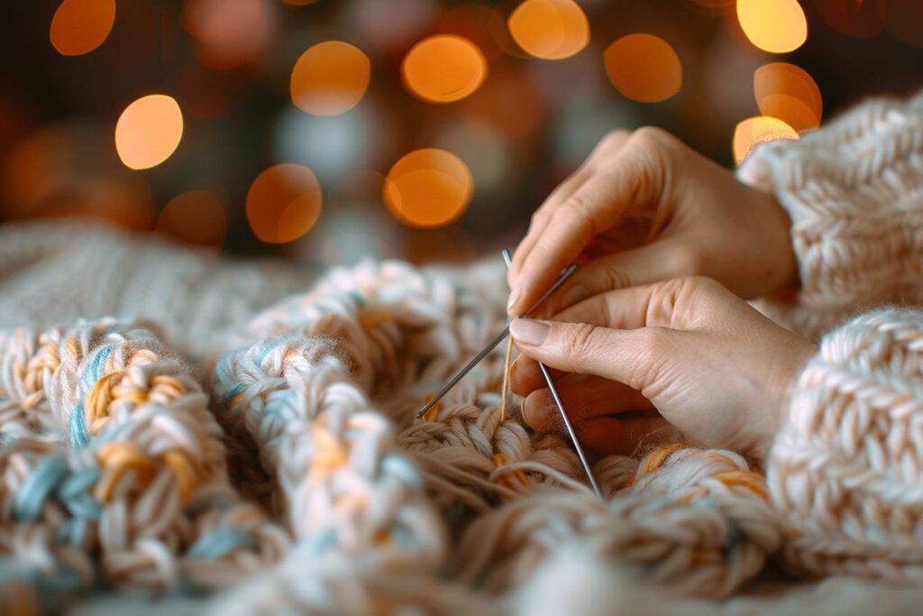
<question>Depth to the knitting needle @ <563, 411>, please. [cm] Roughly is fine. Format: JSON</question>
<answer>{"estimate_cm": 43}</answer>
